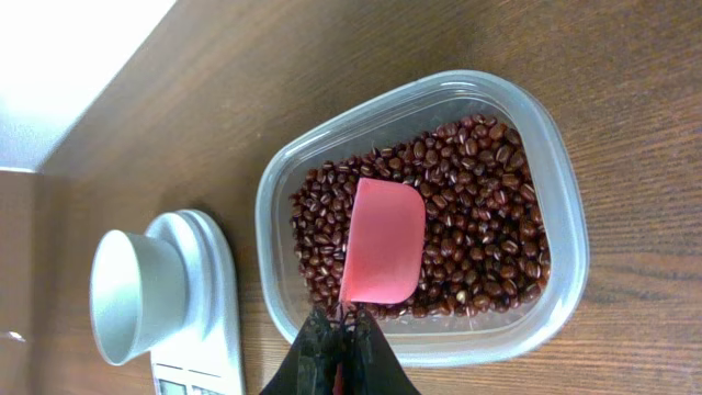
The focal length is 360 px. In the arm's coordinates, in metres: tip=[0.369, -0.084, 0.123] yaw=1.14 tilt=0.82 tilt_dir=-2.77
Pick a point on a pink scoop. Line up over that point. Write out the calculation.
Pink scoop: at (386, 235)
Going straight down, the gripper lands at: (467, 288)
Offset right in the image ≈ 0.003 m
Offset up in the image ≈ 0.025 m
Image right, in the arm's axes = (cos(yaw), sin(yaw)) = (cos(1.14), sin(1.14)) = (0.418, 0.909)
Image up, in the arm's axes = (-sin(yaw), cos(yaw)) = (-0.909, 0.418)
Move = offset right × image right + offset up × image up = 0.003 × (0.418, 0.909) + 0.025 × (-0.909, 0.418) = (-0.021, 0.013) m
Goal = tip + move = (0.369, -0.084) + (-0.021, 0.013) = (0.348, -0.071) m
Distance to move = √((-0.021)² + 0.013²) = 0.025 m
Lined up before moving (within 0.02 m)? 0.025 ≥ 0.02, so no
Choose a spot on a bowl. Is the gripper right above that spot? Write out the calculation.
Bowl: at (437, 341)
Going straight down, the gripper lands at: (467, 288)
Offset right in the image ≈ -0.003 m
Offset up in the image ≈ -0.019 m
Image right, in the arm's axes = (cos(yaw), sin(yaw)) = (cos(1.14), sin(1.14)) = (0.418, 0.909)
Image up, in the arm's axes = (-sin(yaw), cos(yaw)) = (-0.909, 0.418)
Move = offset right × image right + offset up × image up = -0.003 × (0.418, 0.909) + (-0.019) × (-0.909, 0.418) = (0.016, -0.011) m
Goal = tip + move = (0.369, -0.084) + (0.016, -0.011) = (0.385, -0.095) m
Distance to move = √(0.016² + (-0.011)²) = 0.019 m
Lined up (within 0.02 m)? 0.019 < 0.02, so yes
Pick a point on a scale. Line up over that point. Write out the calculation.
Scale: at (195, 357)
Going straight down, the gripper lands at: (467, 288)
Offset right in the image ≈ -0.277 m
Offset up in the image ≈ -0.096 m
Image right, in the arm's axes = (cos(yaw), sin(yaw)) = (cos(1.14), sin(1.14)) = (0.418, 0.909)
Image up, in the arm's axes = (-sin(yaw), cos(yaw)) = (-0.909, 0.418)
Move = offset right × image right + offset up × image up = -0.277 × (0.418, 0.909) + (-0.096) × (-0.909, 0.418) = (-0.029, -0.292) m
Goal = tip + move = (0.369, -0.084) + (-0.029, -0.292) = (0.340, -0.376) m
Distance to move = √((-0.029)² + (-0.292)²) = 0.293 m
Lined up before moving (within 0.02 m)? 0.293 ≥ 0.02, so no
